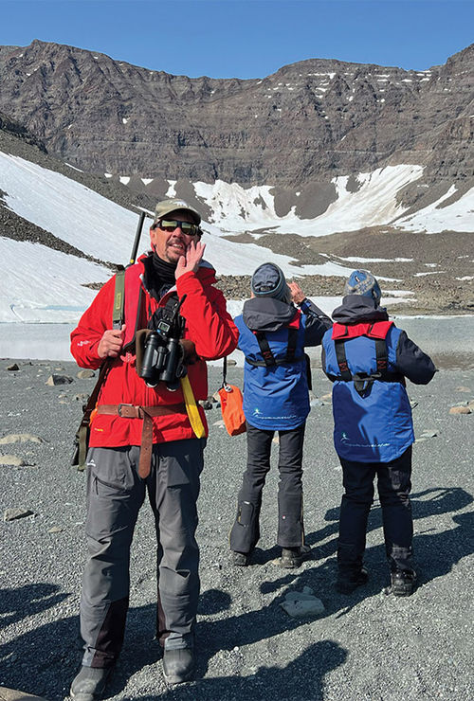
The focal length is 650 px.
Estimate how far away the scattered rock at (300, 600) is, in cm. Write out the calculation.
Opposite edges: (280, 605), (324, 606)
Real size ≈ 28.6 cm
Apparent size = √((324 - 280)² + (606 - 605)²) = 44 px
Distance = focal length · real size / apparent size = 650 · 28.6 / 44 = 422.5 cm
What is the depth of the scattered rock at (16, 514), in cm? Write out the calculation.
Opposite edges: (2, 518), (33, 512)
Real size ≈ 29.3 cm
Apparent size = √((33 - 2)² + (518 - 512)²) = 32 px
Distance = focal length · real size / apparent size = 650 · 29.3 / 32 = 595.2 cm
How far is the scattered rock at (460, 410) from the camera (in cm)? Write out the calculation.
Opposite edges: (449, 412), (472, 411)
Real size ≈ 38.4 cm
Apparent size = √((472 - 449)² + (412 - 411)²) = 23 px
Distance = focal length · real size / apparent size = 650 · 38.4 / 23 = 1085.2 cm
